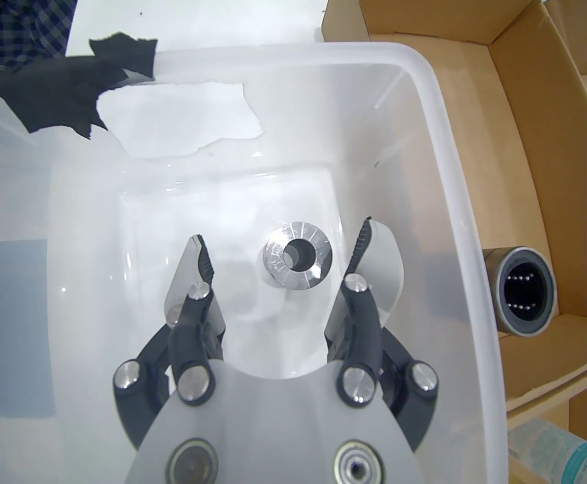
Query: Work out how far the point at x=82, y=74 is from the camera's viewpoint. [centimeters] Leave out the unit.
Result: 7.2
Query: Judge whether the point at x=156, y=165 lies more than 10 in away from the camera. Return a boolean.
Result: False
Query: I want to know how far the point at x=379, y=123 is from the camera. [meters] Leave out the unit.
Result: 0.117
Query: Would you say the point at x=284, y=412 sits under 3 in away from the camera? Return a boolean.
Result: True
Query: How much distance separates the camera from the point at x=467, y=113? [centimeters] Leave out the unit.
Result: 20.5
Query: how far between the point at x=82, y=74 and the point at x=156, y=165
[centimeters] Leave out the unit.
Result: 7.0
